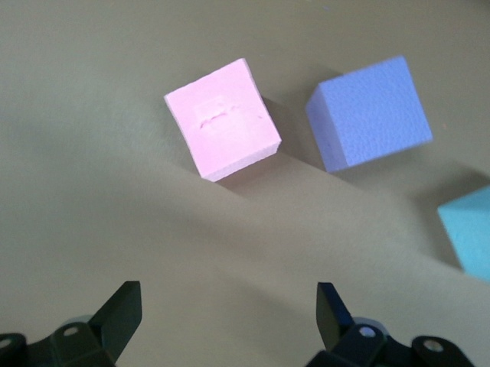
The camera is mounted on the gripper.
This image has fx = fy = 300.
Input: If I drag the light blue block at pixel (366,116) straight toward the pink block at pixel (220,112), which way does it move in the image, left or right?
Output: Left
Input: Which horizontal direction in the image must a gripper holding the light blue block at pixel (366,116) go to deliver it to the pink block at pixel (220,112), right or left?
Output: Left
